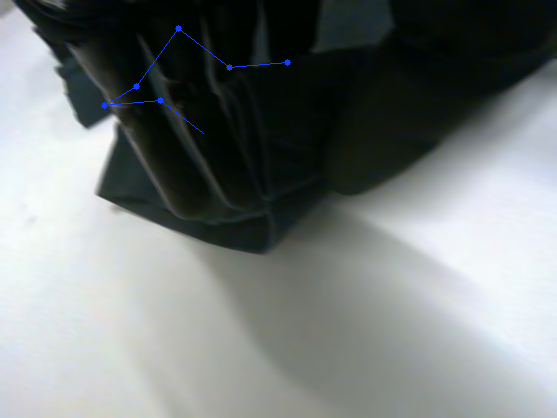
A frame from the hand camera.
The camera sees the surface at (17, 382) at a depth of 20.0 centimetres.
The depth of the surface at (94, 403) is 18.1 centimetres.
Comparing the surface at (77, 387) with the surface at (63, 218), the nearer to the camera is the surface at (77, 387).
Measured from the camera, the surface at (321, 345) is 16.1 centimetres away.
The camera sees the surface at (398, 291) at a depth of 16.2 centimetres.
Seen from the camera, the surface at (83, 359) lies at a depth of 19.5 centimetres.
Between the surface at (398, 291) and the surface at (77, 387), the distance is 18.2 centimetres.
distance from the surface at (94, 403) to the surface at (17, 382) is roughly 5.8 centimetres
